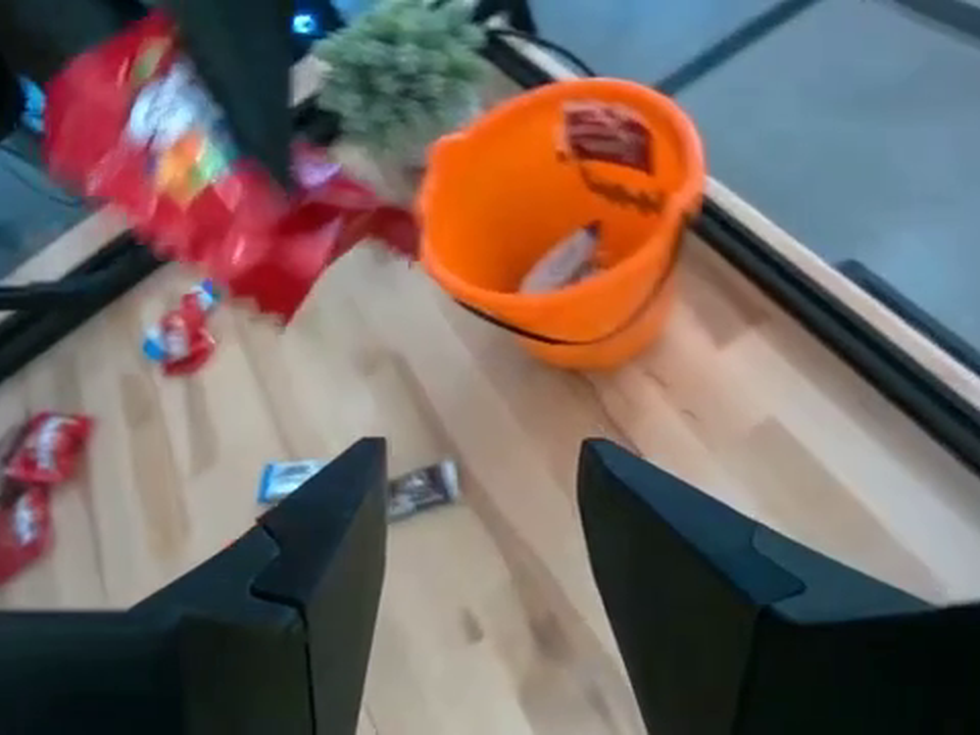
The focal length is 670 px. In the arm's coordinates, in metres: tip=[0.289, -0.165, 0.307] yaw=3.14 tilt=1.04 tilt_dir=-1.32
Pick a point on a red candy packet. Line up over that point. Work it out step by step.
Red candy packet: at (139, 143)
Going straight down, the gripper lands at: (694, 726)
Error right in the picture ≈ -0.040 m
Error up in the picture ≈ 0.041 m
Picture right, in the arm's axes = (cos(yaw), sin(yaw)) = (cos(3.14), sin(3.14)) = (-1.000, 0.002)
Picture up, in the arm's axes = (-sin(yaw), cos(yaw)) = (-0.002, -1.000)
Move = error right × picture right + error up × picture up = -0.040 × (-1.000, 0.002) + 0.041 × (-0.002, -1.000) = (0.040, -0.041) m
Target = tip + move = (0.289, -0.165) + (0.040, -0.041) = (0.329, -0.206) m
Length of the move = √(0.040² + (-0.041)²) = 0.057 m
Lined up to begin with (within 0.02 m)? 0.057 ≥ 0.02, so no
